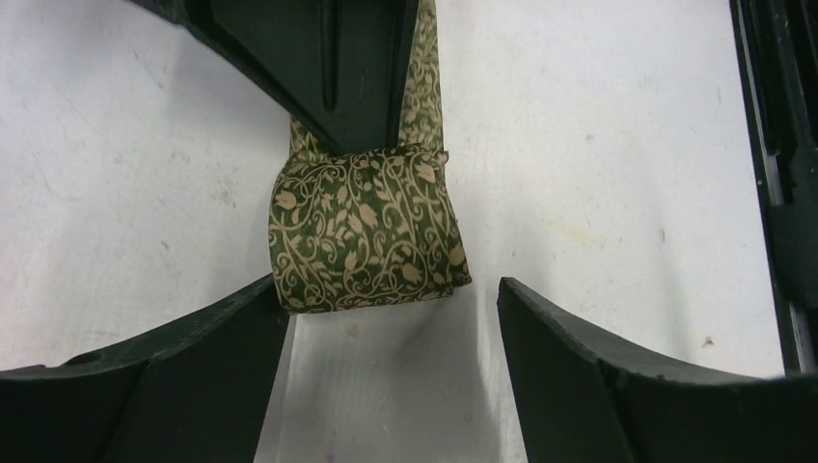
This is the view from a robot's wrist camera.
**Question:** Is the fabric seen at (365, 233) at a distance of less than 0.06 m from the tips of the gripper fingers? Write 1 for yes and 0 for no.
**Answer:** 1

